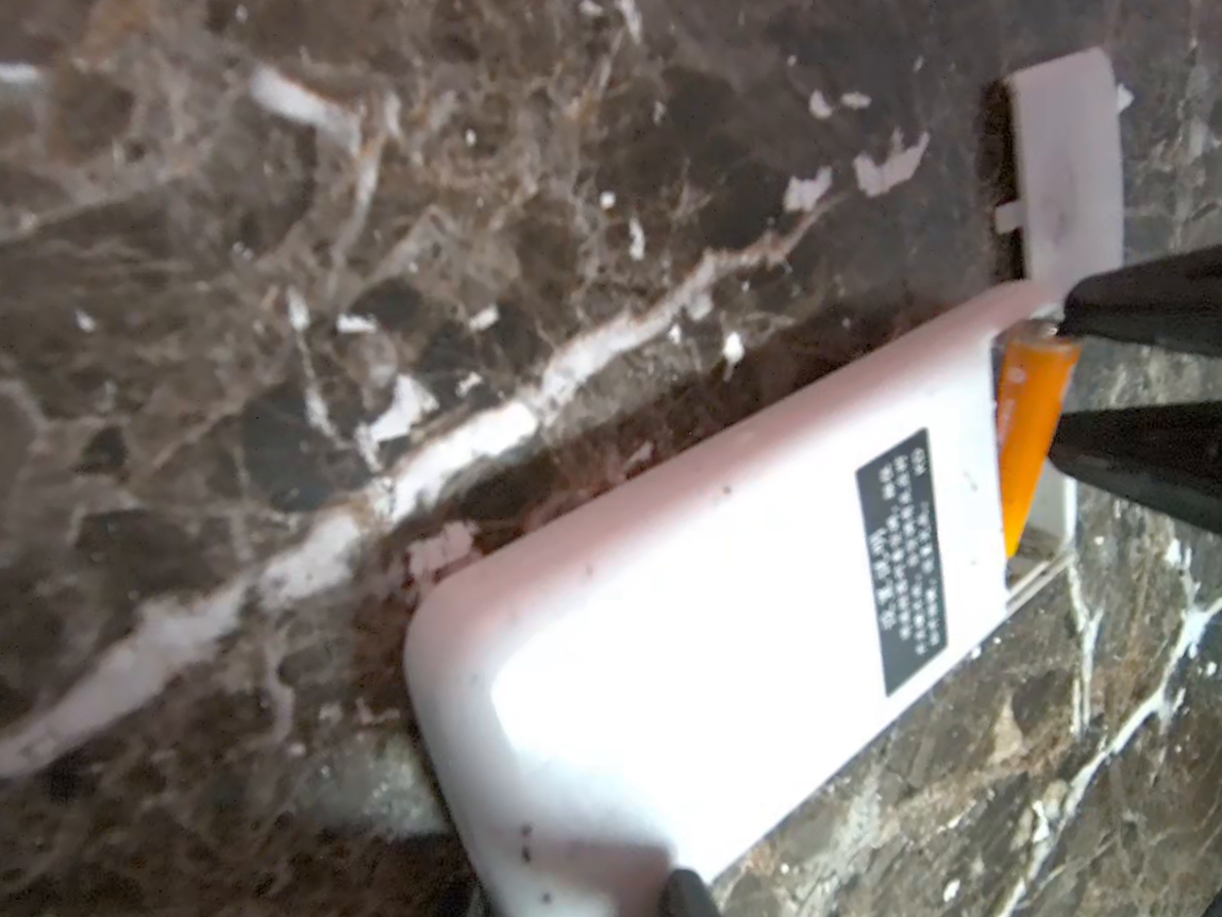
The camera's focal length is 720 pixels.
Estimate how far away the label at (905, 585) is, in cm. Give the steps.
Real size ≈ 3.5 cm
Edges: (891, 449), (915, 672)
Size in the image = √((915 - 891)² + (672 - 449)²) = 224 px
Distance from the camera = focal length · real size / size in the image = 720 · 3.5 / 224 = 11.2 cm
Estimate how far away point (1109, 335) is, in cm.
11.3
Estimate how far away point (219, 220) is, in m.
0.074
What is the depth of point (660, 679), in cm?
8.7
